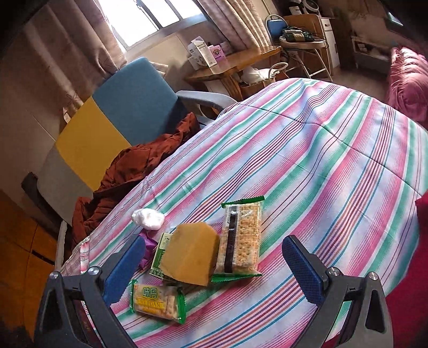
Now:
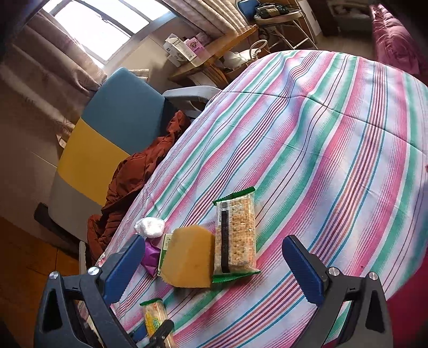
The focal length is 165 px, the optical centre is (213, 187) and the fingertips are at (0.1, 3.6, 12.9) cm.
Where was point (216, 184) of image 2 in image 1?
[224, 188]
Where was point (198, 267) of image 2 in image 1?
[201, 263]
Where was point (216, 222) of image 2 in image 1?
[224, 223]
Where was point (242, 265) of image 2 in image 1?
[246, 266]
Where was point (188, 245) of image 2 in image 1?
[194, 240]
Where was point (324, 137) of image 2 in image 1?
[332, 164]
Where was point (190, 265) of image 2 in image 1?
[194, 260]
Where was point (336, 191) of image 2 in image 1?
[337, 211]
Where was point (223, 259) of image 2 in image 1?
[227, 259]
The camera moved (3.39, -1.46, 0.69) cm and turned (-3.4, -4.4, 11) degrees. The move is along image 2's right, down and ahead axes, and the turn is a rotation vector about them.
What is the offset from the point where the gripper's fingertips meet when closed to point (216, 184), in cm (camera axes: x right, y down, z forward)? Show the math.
Match in image 1: (224, 188)
Lens distortion: small
Without the rotation = (224, 188) rotated by (3.4, 4.4, -11) degrees = (236, 175)
Disparity in x = 236 - 216 = 20 px
Pixels from centre = 236 - 213 = 23 px
Depth = (focal length * move right - pixels from centre * move ahead) / disparity = (165 * 3.39 - 23 * 0.69) / 20 = (559.35 - 15.87) / 20 = 543.48 / 20 = 27.2 cm
Right of the camera = (x - centre x) * depth / focal length = (216 - 213) * 27.2 / 165 = 0.5 cm
Down from the camera = (y - centre y) * depth / focal length = (184 - 187) * 27.2 / 165 = -0.5 cm
From the fingertips = (right, down, depth) - fingertips = (0.5, -0.5, 27.2) - (0.1, 3.6, 12.9) = (0.4, -4.1, 14.3) cm
Between the fingers? no
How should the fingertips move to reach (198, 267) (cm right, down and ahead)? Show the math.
Match in image 1: (201, 263)
Lens distortion: small
Without the rotation = (201, 263) rotated by (3.4, 4.4, -11) degrees = (227, 251)
Disparity in x = 227 - 198 = 29 px
Pixels from centre = 227 - 213 = 14 px
Depth = (focal length * move right - pixels from centre * move ahead) / disparity = (165 * 3.39 - 14 * 0.69) / 29 = (559.35 - 9.66) / 29 = 549.69 / 29 = 19.0 cm
Right of the camera: about -1.8 cm
Down from the camera: about 10.0 cm
From the fingertips = (right, down, depth) - fingertips = (-1.8, 10.0, 19.0) - (0.1, 3.6, 12.9) = (-1.9, 6.4, 6.1) cm
Between the fingers? no
